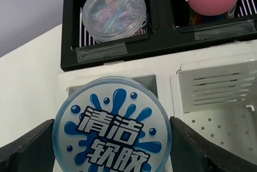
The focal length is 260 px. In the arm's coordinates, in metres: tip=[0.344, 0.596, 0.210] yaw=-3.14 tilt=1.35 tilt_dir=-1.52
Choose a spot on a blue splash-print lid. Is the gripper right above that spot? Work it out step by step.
Blue splash-print lid: pixel (111, 142)
Where the gripper would land: (113, 124)
Gap right in the image ≈ 0.003 m
Gap up in the image ≈ -0.014 m
Image right, in the arm's axes = (cos(yaw), sin(yaw)) = (cos(-3.14), sin(-3.14)) = (-1.000, -0.002)
Image up, in the arm's axes = (-sin(yaw), cos(yaw)) = (0.002, -1.000)
Move = gap right × image right + gap up × image up = 0.003 × (-1.000, -0.002) + (-0.014) × (0.002, -1.000) = (-0.003, 0.014) m
New position = tip + move = (0.344, 0.596) + (-0.003, 0.014) = (0.341, 0.610) m
Distance to move = √((-0.003)² + 0.014²) = 0.014 m
Lined up (within 0.02 m)? 0.014 < 0.02, so yes
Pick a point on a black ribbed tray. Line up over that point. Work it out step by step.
Black ribbed tray: pixel (173, 44)
Where the gripper would land: (113, 124)
Gap right in the image ≈ 0.040 m
Gap up in the image ≈ 0.077 m
Image right, in the arm's axes = (cos(yaw), sin(yaw)) = (cos(-3.14), sin(-3.14)) = (-1.000, -0.002)
Image up, in the arm's axes = (-sin(yaw), cos(yaw)) = (0.002, -1.000)
Move = gap right × image right + gap up × image up = 0.040 × (-1.000, -0.002) + 0.077 × (0.002, -1.000) = (-0.040, -0.077) m
New position = tip + move = (0.344, 0.596) + (-0.040, -0.077) = (0.304, 0.519) m
Distance to move = √((-0.040)² + (-0.077)²) = 0.087 m
Lined up before moving (within 0.02 m)? 0.087 ≥ 0.02, so no
